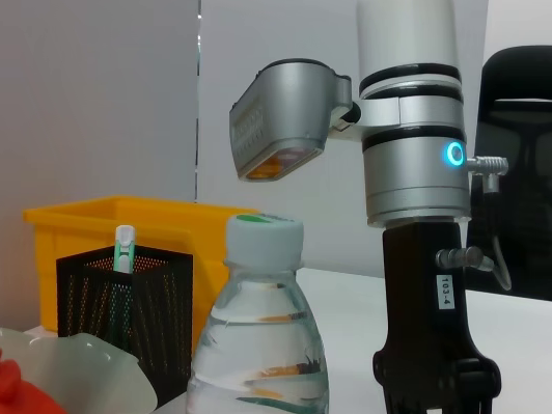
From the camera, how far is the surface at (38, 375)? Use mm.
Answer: 446
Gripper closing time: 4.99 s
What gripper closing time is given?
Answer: 4.99 s
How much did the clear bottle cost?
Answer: The photo doesn't show what the bottle cost, so I can't tell.
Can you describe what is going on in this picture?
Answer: A silver and black robot arm with a glowing blue ring light stands over a white surface. In front of it are a clear bottle with a white cap, a black mesh holder with a green and white item in it, and a yellow container. A black chair is partly visible on the right, and something red shows at the lower left.
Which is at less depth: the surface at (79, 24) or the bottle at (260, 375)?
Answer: bottle at (260, 375)
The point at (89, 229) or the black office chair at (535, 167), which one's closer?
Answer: point at (89, 229)
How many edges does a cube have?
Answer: Twelve edges
